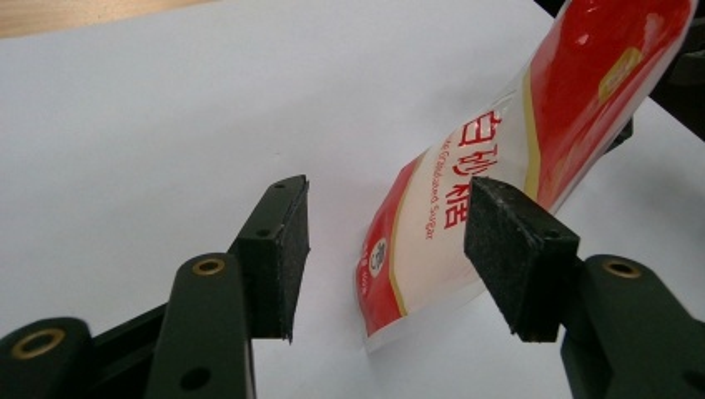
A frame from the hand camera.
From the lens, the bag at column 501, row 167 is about 148 millimeters away.
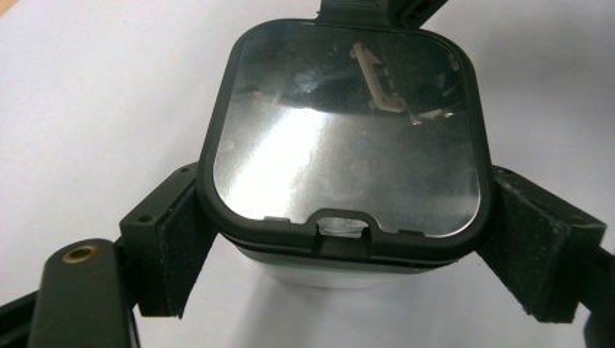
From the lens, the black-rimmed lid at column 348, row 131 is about 79 millimeters away.
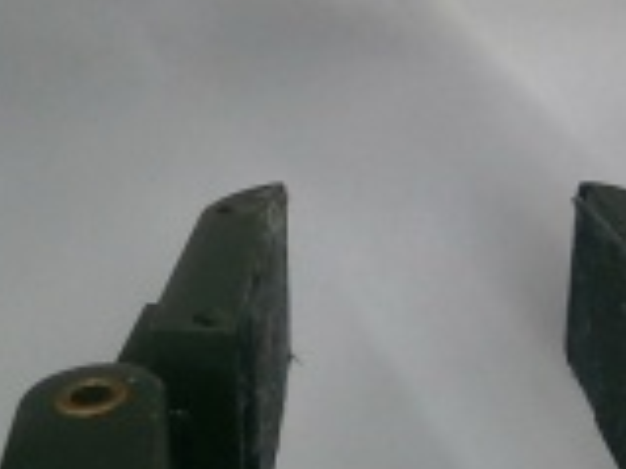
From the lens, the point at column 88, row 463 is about 64 millimeters away.
